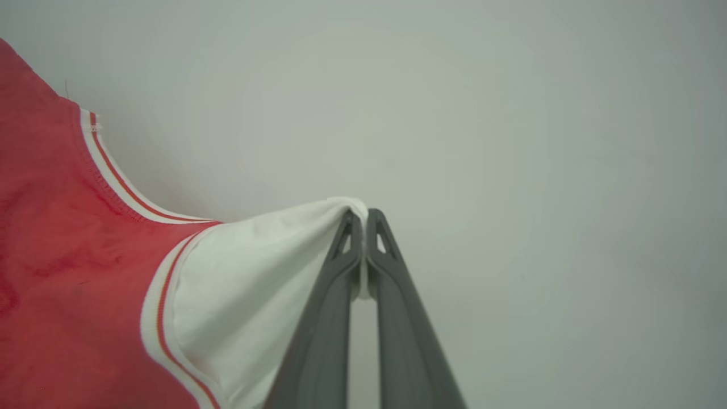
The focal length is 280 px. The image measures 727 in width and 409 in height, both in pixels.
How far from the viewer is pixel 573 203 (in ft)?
0.888

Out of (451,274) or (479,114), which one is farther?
(451,274)

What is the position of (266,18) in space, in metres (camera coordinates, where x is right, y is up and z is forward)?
(-0.099, 0.189, 0.281)

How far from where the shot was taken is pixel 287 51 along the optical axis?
11.28 inches

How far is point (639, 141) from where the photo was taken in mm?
247

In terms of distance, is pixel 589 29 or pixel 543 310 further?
pixel 543 310

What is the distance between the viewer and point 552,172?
0.270 metres

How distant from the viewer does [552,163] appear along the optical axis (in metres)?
0.269

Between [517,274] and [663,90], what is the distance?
0.216m

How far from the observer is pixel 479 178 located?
0.931 ft

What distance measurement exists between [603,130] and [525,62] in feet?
0.323

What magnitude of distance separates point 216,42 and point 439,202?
29.5cm

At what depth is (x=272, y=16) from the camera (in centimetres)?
28.0

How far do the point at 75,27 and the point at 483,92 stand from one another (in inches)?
18.35

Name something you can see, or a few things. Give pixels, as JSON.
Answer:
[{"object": "garment", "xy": [63, 273]}]

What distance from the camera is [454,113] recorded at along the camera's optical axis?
277mm

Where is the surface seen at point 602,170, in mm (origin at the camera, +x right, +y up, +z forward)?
(232, 30, 260)
